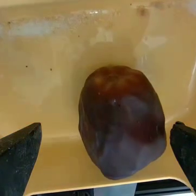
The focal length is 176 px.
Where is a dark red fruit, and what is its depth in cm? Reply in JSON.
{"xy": [122, 128], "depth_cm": 9.5}
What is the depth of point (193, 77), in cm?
13.8
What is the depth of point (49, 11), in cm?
10.6
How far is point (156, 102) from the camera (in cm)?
10.2
